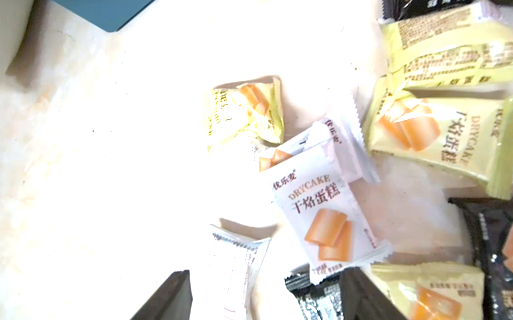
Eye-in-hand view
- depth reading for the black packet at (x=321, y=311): 6 inches
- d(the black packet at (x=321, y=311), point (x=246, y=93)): 6 inches
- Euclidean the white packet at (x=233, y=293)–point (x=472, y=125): 7 inches
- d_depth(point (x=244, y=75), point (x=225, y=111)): 1 inch
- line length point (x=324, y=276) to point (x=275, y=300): 2 inches
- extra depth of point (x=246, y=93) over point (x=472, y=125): 2 inches
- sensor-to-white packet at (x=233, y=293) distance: 7 inches
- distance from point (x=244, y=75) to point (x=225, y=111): 2 inches
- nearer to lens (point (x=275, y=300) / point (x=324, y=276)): point (x=324, y=276)
